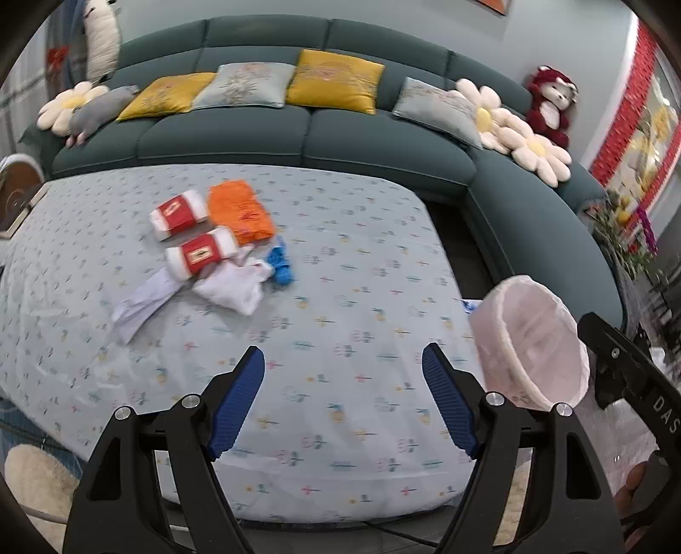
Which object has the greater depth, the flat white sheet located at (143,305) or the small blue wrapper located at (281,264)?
The small blue wrapper.

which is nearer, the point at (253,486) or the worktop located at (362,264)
The point at (253,486).

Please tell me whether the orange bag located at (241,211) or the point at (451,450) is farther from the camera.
The orange bag located at (241,211).

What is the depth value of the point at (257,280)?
Around 29.3 centimeters.

